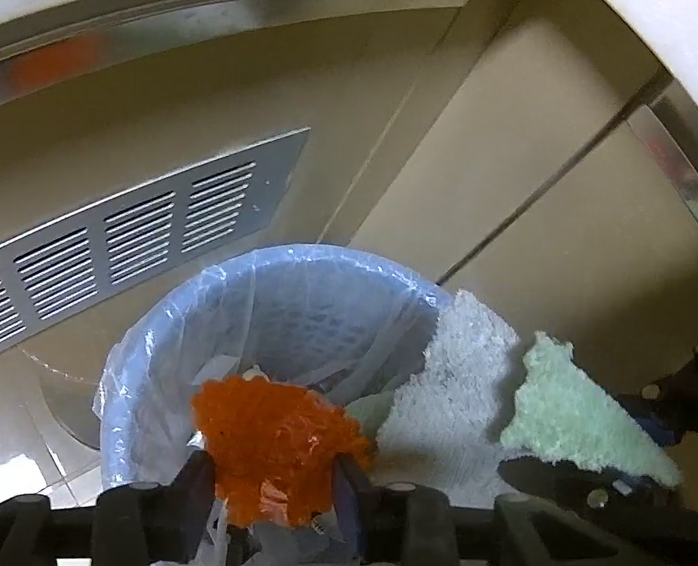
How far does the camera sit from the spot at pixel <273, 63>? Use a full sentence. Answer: From the lens, the spot at pixel <273, 63> is about 6.4 in away.
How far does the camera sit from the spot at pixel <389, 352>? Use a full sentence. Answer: From the lens, the spot at pixel <389, 352> is about 14.3 in away.
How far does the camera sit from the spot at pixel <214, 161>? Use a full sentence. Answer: From the lens, the spot at pixel <214, 161> is about 7.6 in away.
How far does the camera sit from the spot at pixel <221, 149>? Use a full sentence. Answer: From the lens, the spot at pixel <221, 149> is about 7.4 in away.
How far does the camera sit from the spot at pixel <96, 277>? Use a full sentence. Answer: From the lens, the spot at pixel <96, 277> is about 8.2 in away.
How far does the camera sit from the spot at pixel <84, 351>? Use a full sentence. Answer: From the lens, the spot at pixel <84, 351> is about 10.5 in away.
